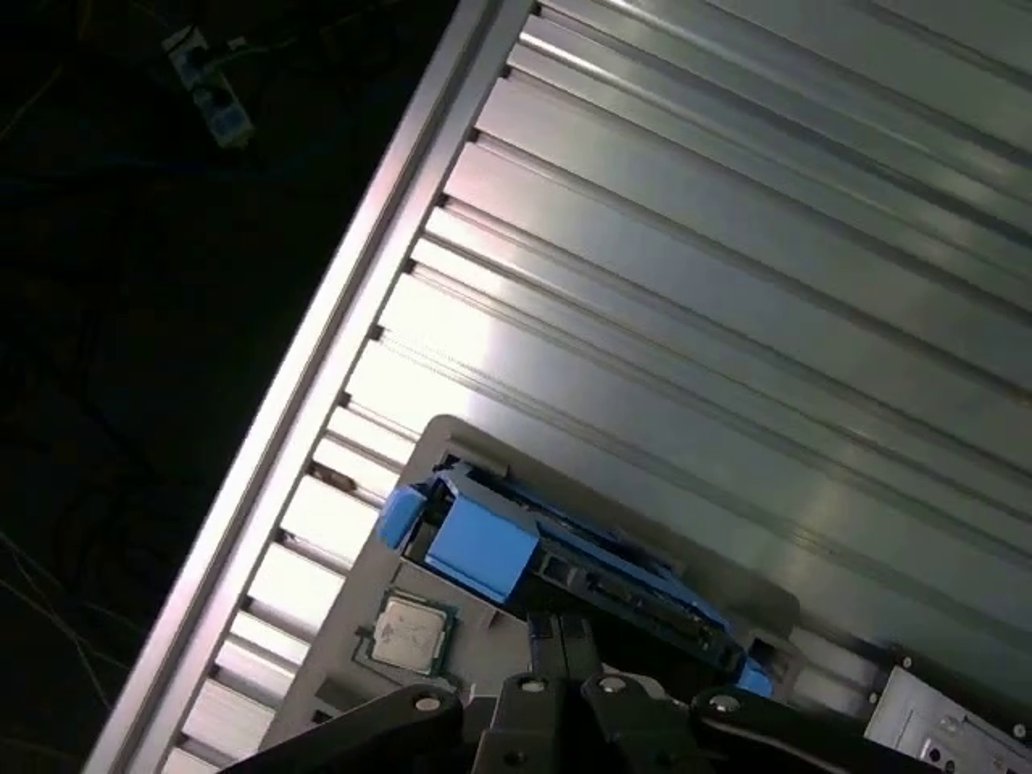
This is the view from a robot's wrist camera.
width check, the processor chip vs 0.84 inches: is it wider Yes
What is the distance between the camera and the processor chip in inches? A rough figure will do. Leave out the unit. 12
